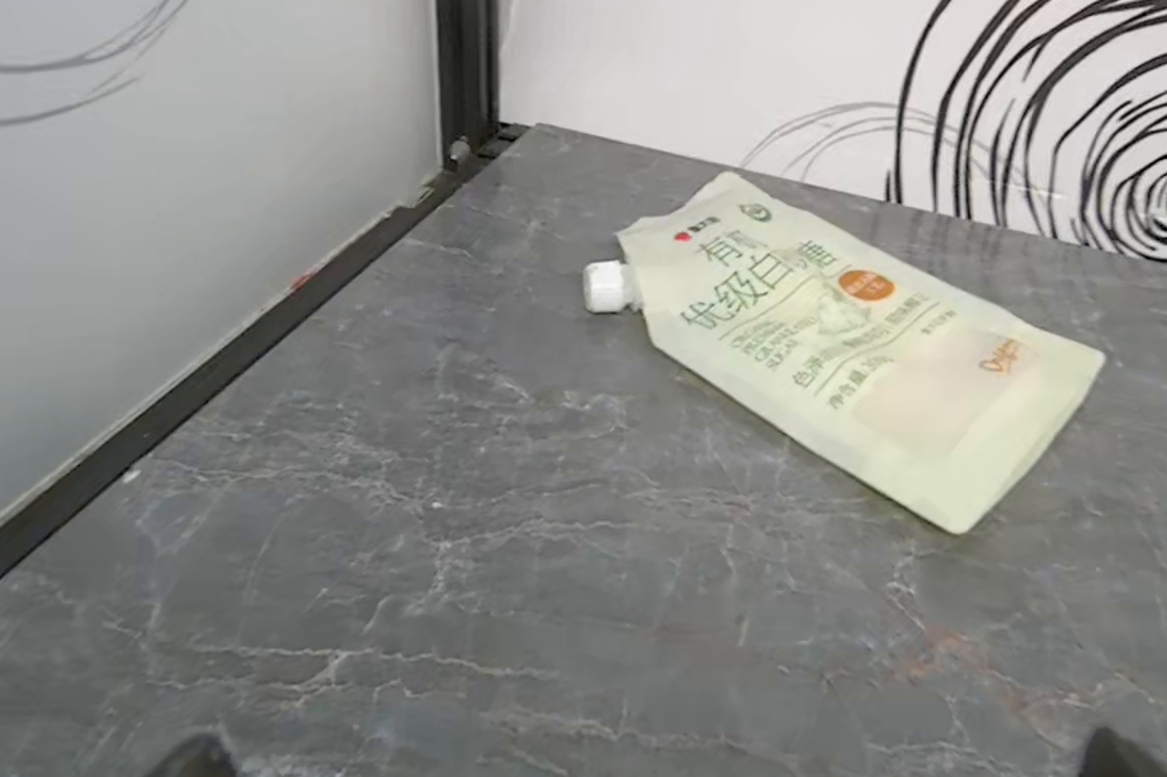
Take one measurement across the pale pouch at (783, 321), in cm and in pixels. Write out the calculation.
Physical span ≈ 19.3 cm
Endpoints: (620, 240), (1042, 451)
Span in pixels = √((1042 - 620)² + (451 - 240)²) = 472 px
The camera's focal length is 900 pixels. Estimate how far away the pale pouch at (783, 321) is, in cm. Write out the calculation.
Depth = focal length × physical span / span in pixels = 900 × 19.3 / 472 = 36.8 cm
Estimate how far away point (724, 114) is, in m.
0.57
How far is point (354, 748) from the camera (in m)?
0.22
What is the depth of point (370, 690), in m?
0.24
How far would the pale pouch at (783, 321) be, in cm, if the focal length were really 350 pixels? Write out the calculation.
Depth = focal length × physical span / span in pixels = 350 × 19.3 / 472 = 14.3 cm
